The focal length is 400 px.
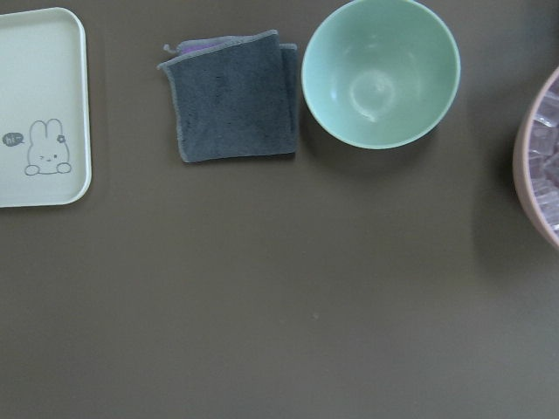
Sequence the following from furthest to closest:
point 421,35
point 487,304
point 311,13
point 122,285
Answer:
point 122,285 → point 311,13 → point 487,304 → point 421,35

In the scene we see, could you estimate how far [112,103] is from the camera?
0.451 metres

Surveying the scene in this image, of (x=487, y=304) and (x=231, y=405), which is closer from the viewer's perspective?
(x=487, y=304)

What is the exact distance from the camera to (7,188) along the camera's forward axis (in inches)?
18.54

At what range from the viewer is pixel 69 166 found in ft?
1.502

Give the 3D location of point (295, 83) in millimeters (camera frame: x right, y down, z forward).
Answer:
(16, -129, 417)

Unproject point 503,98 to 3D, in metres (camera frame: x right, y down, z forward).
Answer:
(0.214, -0.106, 0.388)

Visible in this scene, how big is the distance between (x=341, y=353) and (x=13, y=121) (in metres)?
0.453

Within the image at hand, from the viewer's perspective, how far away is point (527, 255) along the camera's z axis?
0.384 meters

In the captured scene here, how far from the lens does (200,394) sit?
17.14 inches

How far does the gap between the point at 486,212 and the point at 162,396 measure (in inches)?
15.29

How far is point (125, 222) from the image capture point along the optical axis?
0.449 metres

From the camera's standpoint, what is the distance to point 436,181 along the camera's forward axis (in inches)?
15.65

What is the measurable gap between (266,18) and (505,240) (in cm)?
32.8

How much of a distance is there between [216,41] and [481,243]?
1.114ft

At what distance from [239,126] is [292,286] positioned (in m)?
0.177

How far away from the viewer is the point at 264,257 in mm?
425

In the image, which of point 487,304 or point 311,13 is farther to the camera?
point 311,13

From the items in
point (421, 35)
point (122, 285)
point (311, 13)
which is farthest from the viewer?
point (122, 285)

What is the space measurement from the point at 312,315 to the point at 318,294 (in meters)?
0.023

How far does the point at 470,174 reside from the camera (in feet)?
1.287

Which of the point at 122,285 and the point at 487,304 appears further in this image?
the point at 122,285

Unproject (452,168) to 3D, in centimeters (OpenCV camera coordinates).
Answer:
(16.8, -3.8, 39.5)
